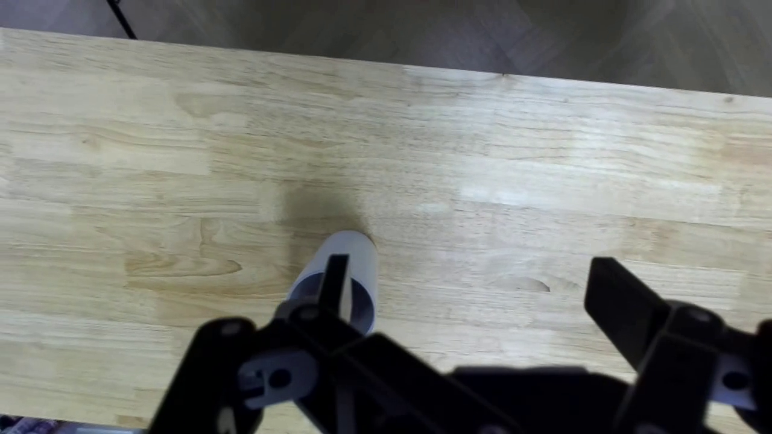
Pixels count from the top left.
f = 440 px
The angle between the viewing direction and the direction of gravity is 18 deg.
